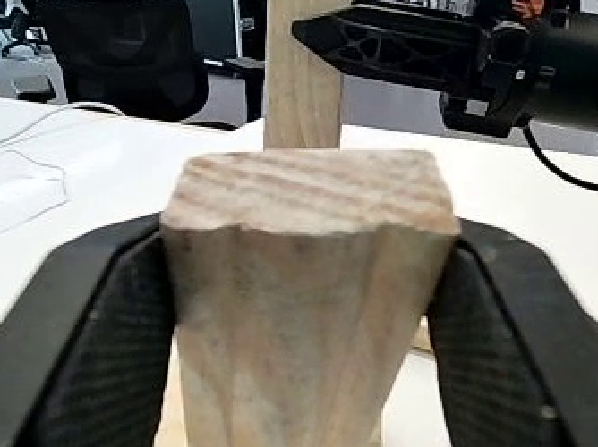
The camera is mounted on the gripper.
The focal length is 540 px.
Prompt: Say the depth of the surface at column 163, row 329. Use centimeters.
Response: Approx. 8.3 cm.

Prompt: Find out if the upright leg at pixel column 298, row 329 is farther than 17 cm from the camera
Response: No.

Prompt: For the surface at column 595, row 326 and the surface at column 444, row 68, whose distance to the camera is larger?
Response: The surface at column 444, row 68.

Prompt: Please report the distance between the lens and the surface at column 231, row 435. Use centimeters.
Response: Approx. 10.2 cm.

